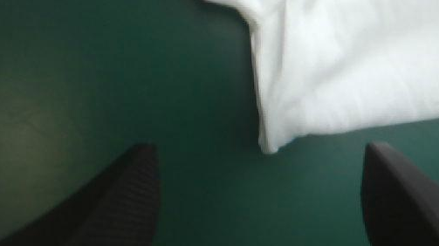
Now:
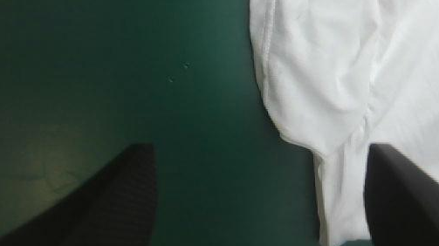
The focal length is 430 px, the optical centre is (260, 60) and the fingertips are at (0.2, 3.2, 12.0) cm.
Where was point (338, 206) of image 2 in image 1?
[278, 88]
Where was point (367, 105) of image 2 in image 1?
out of view
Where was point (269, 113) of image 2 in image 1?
out of view
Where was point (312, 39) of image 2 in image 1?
out of view
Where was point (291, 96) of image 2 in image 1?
out of view
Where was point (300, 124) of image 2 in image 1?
out of view
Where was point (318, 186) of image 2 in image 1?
[253, 62]
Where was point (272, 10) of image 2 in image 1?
out of view
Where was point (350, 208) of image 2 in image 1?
[295, 89]
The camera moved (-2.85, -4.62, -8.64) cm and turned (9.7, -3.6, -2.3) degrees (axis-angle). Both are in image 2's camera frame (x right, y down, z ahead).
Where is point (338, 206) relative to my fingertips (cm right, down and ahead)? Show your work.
In image 1: (278, 88)
Lens distortion: small
Without the rotation = (278, 88) rotated by (-9.7, 3.6, 2.3) degrees = (303, 164)
Parallax in y = 164 - 206 = -42 px
Pixels from centre = 164 - 60 = 104 px
Depth = (focal length × move down - pixels from centre × move ahead) / parallax = (430 × (-4.62) - 104 × (-8.64)) / (-42) = (-1986.6 - (-898.56)) / (-42) = -1088.04 / (-42) = 25.9 cm
Right of the camera = (x - centre x) × depth / focal length = (338 - 260) × 25.9 / 430 = 4.7 cm
Down from the camera = (y - centre y) × depth / focal length = (206 - 60) × 25.9 / 430 = 8.8 cm
From the fingertips = (right, down, depth) - fingertips = (4.7, 8.8, 25.9) - (0.2, 3.2, 12.0) = (4.5, 5.6, 13.9) cm
Would closing now pinch that exact spot? no
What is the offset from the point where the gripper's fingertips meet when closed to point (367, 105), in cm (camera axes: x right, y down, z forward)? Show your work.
In image 1: out of view, so can't triangulate
Depth by eye ≈ 26.7 cm
Right of the camera = (x - centre x) × depth / focal length = (367 - 260) × 26.7 / 430 = 6.6 cm
Down from the camera = (y - centre y) × depth / focal length = (105 - 60) × 26.7 / 430 = 2.8 cm
From the fingertips = (right, down, depth) - fingertips = (6.6, 2.8, 26.7) - (0.2, 3.2, 12.0) = (6.4, -0.4, 14.7) cm
Would closing now pinch that exact spot? no
